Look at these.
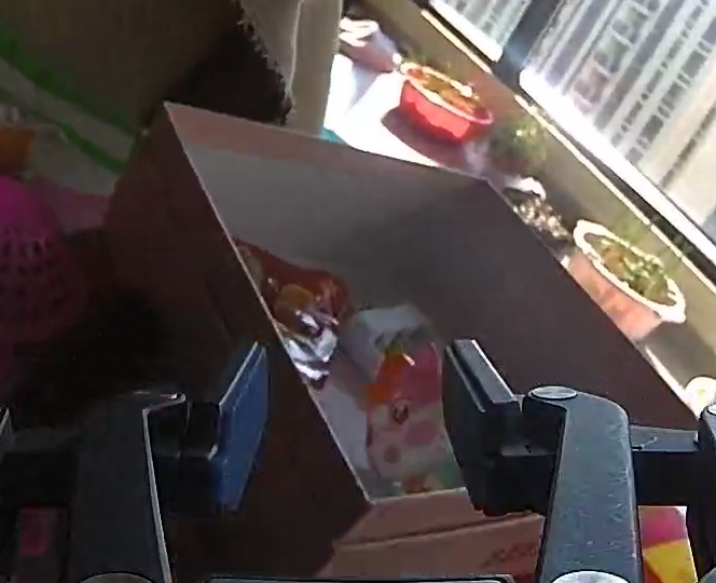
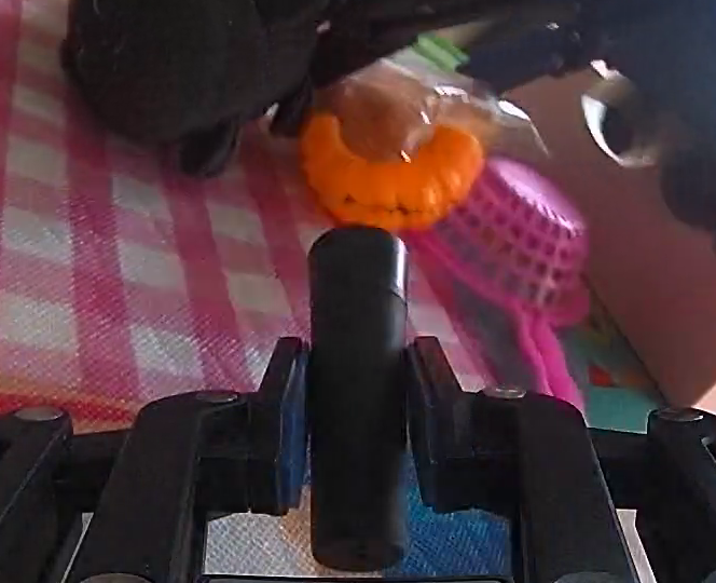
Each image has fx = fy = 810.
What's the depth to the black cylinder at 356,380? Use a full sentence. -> The black cylinder at 356,380 lies at roughly 12.5 cm from the camera.
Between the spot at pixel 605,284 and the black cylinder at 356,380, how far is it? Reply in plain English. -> Straight-line distance, the black cylinder at 356,380 to the spot at pixel 605,284: 22.8 cm.
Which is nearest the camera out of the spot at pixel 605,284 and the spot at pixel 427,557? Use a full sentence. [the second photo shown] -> When the spot at pixel 605,284 and the spot at pixel 427,557 are compared by distance to the camera, the closer is the spot at pixel 427,557.
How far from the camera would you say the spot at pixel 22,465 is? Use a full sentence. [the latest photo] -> From the lens, the spot at pixel 22,465 is about 8.1 cm away.
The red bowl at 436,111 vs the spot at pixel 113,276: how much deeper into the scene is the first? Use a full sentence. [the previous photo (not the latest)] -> Relative to the camera, the red bowl at 436,111 is deeper than the spot at pixel 113,276 by 210.8 cm.
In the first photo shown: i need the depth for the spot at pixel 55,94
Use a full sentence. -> The camera is separated from the spot at pixel 55,94 by 40.2 cm.
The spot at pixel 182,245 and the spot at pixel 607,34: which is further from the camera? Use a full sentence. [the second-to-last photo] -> Between the spot at pixel 182,245 and the spot at pixel 607,34, the greater distance from the camera belongs to the spot at pixel 607,34.
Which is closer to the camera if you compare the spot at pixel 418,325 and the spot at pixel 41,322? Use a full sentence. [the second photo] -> Checking the spot at pixel 418,325 against the spot at pixel 41,322, the one with less depth is the spot at pixel 41,322.
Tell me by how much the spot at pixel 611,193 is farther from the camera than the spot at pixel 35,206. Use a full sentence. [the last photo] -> Along the optical axis, the spot at pixel 611,193 is offset behind the spot at pixel 35,206 by 14.3 cm.
